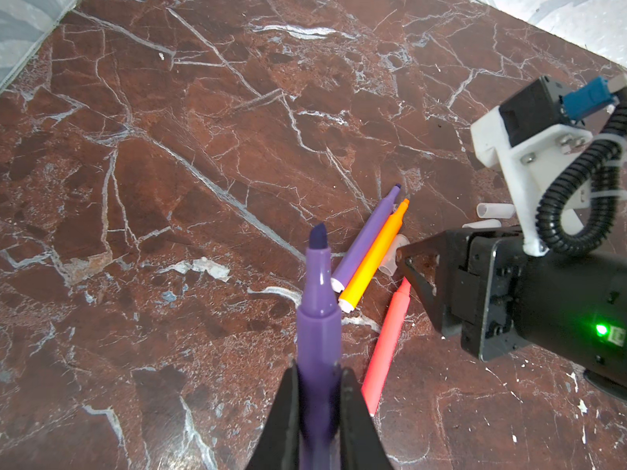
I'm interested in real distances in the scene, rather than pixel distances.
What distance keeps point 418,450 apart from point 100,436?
0.778ft

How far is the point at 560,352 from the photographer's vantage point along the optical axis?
5.22 inches

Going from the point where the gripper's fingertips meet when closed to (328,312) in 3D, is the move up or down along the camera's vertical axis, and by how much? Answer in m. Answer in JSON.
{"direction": "up", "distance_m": 0.029}

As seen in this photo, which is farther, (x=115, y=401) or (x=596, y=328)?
(x=115, y=401)

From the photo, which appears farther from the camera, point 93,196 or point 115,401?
point 93,196

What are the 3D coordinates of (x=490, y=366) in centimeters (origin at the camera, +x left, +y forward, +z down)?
(-16.5, 24.2, 11.4)

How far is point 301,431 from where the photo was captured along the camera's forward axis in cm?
6.6

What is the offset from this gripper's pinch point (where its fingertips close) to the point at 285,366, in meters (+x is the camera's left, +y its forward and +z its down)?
(0.024, 0.121, 0.050)

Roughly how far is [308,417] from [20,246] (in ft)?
0.877

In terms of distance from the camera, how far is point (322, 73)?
0.996 ft

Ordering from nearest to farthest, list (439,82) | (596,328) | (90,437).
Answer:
1. (596,328)
2. (90,437)
3. (439,82)

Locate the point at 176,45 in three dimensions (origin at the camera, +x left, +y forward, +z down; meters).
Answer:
(0.145, 0.283, -0.188)

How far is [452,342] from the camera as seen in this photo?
24.2 centimetres

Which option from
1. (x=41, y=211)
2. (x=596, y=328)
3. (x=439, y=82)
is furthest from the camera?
(x=439, y=82)

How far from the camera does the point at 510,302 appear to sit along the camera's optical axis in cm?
14.8

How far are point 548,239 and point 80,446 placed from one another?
31.1 centimetres

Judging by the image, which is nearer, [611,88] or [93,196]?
[611,88]

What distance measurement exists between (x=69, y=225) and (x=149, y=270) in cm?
7.3

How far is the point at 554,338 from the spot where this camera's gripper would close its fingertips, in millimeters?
127

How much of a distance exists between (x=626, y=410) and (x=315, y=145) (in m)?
0.396

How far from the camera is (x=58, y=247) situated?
0.702ft

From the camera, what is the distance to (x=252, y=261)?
234mm

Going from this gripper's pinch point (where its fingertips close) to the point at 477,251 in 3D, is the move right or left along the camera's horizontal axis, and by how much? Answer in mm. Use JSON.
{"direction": "right", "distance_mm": 88}

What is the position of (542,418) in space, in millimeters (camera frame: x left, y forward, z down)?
(-211, 236, 158)

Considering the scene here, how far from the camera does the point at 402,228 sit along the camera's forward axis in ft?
0.870

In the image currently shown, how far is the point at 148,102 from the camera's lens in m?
0.260

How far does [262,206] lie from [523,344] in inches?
8.57
